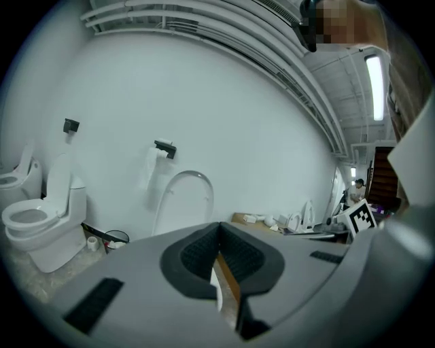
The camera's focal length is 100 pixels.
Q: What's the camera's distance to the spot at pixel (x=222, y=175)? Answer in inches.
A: 38.3
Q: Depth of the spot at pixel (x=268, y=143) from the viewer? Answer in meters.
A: 1.135
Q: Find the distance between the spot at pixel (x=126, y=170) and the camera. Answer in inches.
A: 27.3
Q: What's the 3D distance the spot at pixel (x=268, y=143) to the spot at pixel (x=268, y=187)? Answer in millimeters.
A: 541
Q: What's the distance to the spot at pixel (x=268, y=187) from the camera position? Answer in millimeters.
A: 1184
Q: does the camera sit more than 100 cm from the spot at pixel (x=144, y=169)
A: No
